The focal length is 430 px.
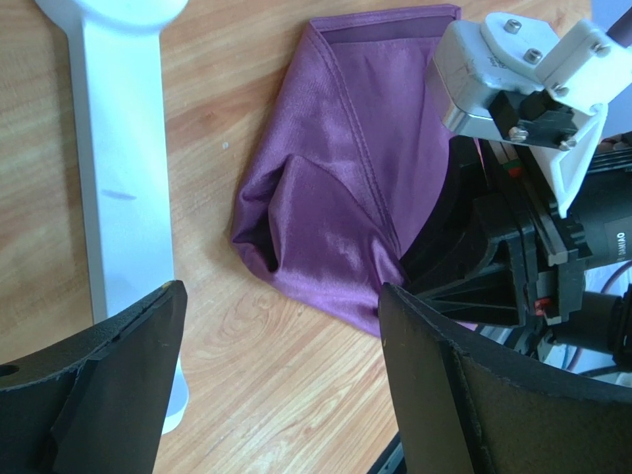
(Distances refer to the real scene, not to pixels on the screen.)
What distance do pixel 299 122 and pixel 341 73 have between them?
0.146 feet

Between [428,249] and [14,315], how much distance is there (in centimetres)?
20.0

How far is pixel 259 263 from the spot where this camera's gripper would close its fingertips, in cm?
7.1

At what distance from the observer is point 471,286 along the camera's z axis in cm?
23.3

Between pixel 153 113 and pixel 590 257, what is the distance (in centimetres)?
19.5

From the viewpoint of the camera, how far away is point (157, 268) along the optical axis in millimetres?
170

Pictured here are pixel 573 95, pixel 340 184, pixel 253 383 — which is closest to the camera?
pixel 573 95

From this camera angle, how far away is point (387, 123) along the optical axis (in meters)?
0.291

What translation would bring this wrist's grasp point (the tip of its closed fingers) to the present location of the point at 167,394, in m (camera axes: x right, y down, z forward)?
(-0.032, 0.027, -0.025)

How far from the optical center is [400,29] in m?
0.293

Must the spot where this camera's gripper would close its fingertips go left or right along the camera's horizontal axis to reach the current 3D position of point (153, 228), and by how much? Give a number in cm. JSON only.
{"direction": "left", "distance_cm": 5.3}

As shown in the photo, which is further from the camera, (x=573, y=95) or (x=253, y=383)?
(x=253, y=383)

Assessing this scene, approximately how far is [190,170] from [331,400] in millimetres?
173

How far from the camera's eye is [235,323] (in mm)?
221

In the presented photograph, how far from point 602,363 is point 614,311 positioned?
134mm

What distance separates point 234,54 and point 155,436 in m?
0.173

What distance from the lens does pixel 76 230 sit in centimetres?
16.5

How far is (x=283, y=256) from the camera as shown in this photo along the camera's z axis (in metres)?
0.219

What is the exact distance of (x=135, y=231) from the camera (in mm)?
162

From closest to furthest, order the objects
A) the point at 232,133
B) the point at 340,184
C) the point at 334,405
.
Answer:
the point at 232,133 < the point at 340,184 < the point at 334,405

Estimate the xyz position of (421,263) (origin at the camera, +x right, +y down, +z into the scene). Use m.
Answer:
(0.060, 0.015, 0.248)

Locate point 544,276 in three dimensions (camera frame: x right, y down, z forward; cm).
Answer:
(10.6, 1.9, 20.6)

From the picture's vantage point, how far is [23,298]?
153mm

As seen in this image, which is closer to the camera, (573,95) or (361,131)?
(573,95)

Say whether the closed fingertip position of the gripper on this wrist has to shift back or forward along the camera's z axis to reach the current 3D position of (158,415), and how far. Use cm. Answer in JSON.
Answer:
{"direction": "back", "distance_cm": 3.4}

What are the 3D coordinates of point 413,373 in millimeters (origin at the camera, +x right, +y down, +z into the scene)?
(25, 35, 111)

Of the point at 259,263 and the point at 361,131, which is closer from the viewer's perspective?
the point at 259,263
